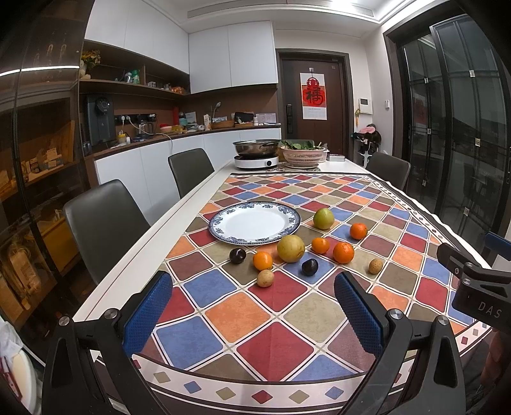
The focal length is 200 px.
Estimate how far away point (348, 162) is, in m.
1.172
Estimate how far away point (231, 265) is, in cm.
34.3
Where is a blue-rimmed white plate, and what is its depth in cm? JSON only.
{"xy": [255, 222], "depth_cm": 47.8}
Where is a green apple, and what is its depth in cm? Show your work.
Position in the image: (323, 219)
Opposite edges: (323, 207), (323, 230)
Apparent span = 230 - 207 = 23 px
Actual span ≈ 5.0 cm
Depth = focal length · actual span / apparent span = 200 · 5.0 / 23 = 43.5 cm
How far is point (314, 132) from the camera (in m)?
2.371
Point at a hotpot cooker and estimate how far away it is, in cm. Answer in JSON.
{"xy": [255, 156], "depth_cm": 101.4}
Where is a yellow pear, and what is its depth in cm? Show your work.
Position in the image: (291, 248)
Opposite edges: (277, 250), (305, 247)
Apparent span = √((305 - 277)² + (250 - 247)²) = 28 px
Actual span ≈ 4.8 cm
Depth = focal length · actual span / apparent span = 200 · 4.8 / 28 = 34.3 cm
